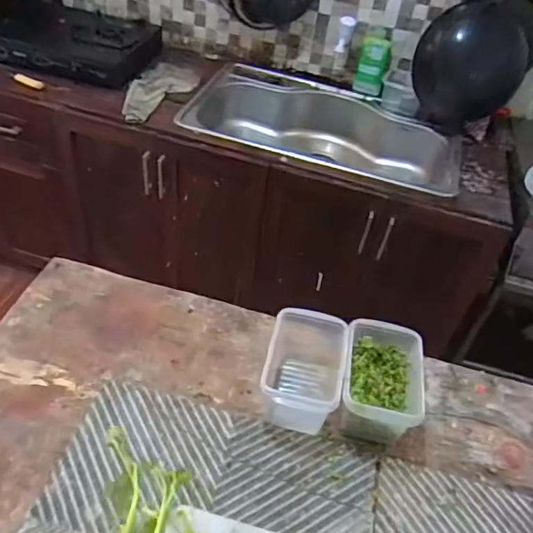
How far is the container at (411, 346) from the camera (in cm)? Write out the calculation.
Edge pixels: (381, 321), (381, 442)
Physical span ≈ 17.2 cm
Apparent span = 442 - 321 = 121 px
Focal length ≈ 510 px
Distance = focal length × physical span / apparent span = 510 × 17.2 / 121 = 72.5 cm
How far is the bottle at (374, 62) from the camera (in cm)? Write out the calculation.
Edge pixels: (381, 29), (365, 94)
Physical span ≈ 21.7 cm
Apparent span = √((381 - 365)² + (94 - 29)²) = 67 px
Distance = focal length × physical span / apparent span = 510 × 21.7 / 67 = 165.2 cm
